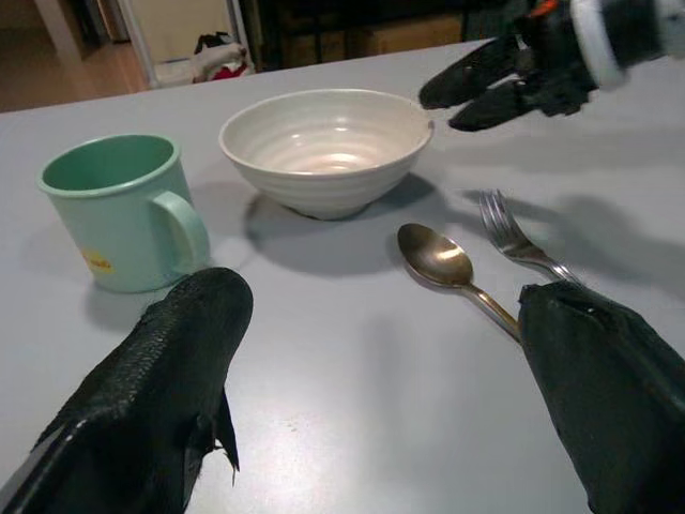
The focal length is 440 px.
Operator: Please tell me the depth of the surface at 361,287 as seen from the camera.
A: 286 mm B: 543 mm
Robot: A: 286 mm
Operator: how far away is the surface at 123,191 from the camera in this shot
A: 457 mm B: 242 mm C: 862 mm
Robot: B: 242 mm
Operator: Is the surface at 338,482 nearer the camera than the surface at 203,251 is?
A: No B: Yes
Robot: B: Yes
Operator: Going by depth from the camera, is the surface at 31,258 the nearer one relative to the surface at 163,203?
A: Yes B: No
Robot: B: No
